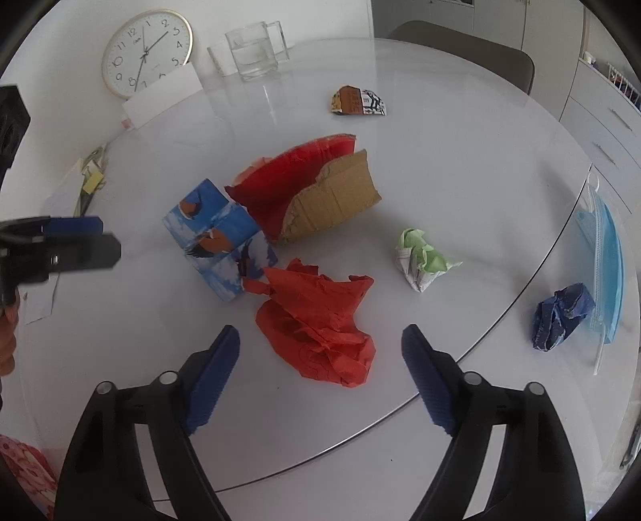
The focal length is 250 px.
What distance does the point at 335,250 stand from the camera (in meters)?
0.173

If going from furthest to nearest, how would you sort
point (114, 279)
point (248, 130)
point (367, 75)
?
point (367, 75) → point (248, 130) → point (114, 279)

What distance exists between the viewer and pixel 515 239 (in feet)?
0.507

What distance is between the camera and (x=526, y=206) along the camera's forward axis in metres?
0.167

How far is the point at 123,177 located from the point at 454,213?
1.533ft

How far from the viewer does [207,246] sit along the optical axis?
5.58 inches

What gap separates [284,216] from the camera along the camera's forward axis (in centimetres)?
15.2

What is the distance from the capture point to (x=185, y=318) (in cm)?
16.5

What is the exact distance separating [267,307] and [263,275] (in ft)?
0.097

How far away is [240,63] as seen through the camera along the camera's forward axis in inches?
13.94

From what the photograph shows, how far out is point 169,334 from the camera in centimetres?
16.0

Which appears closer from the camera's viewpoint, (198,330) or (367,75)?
(198,330)

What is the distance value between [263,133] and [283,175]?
0.148 metres

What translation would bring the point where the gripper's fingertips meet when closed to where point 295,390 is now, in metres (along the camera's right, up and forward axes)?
(-0.015, -0.038, 0.004)

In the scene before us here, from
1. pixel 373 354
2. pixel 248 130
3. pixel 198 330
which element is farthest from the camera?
pixel 248 130

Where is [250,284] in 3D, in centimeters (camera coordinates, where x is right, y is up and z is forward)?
(-4.1, -1.2, 14.5)

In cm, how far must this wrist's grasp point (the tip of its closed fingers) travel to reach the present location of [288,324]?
2.0

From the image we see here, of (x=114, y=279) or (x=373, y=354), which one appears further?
(x=114, y=279)

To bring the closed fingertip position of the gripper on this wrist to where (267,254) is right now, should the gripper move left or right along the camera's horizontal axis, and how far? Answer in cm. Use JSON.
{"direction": "left", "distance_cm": 3.7}

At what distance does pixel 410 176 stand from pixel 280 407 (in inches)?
8.00

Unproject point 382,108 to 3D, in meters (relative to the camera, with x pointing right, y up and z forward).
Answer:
(0.076, 0.187, 0.247)

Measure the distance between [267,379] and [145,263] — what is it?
0.166 metres

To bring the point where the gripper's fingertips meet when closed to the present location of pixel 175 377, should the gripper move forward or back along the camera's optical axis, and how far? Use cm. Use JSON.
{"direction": "back", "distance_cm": 6.1}

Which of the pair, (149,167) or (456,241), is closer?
(456,241)

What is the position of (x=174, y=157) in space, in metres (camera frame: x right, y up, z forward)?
(-0.204, 0.150, 0.280)

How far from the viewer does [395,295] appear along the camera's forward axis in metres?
0.152

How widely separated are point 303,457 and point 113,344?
0.632 feet
